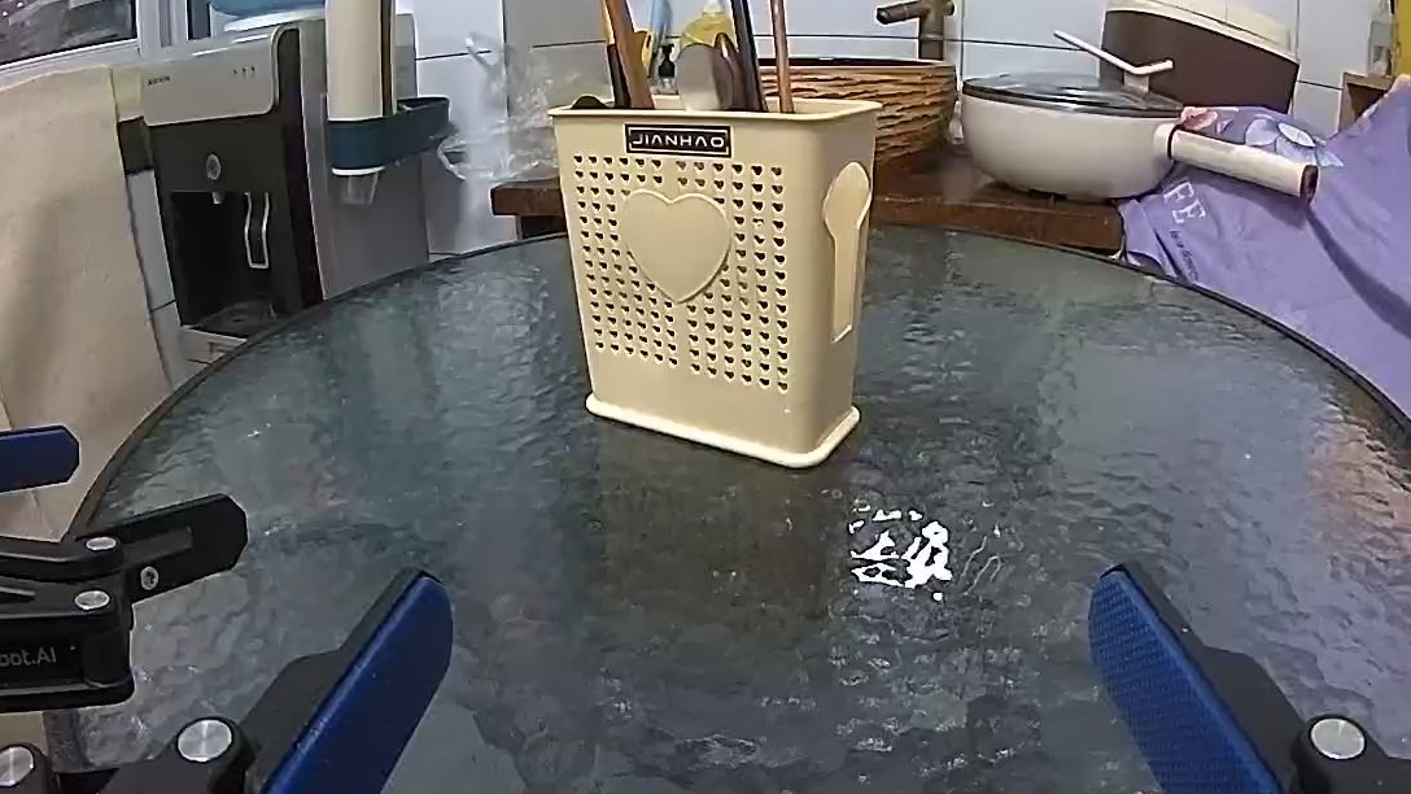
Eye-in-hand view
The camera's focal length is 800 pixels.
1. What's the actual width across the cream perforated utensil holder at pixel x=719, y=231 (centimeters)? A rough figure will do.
14
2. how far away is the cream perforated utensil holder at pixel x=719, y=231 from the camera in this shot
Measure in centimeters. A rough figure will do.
33
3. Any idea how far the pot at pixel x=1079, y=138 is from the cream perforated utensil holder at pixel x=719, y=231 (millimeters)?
639
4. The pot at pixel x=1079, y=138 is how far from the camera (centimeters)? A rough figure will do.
82
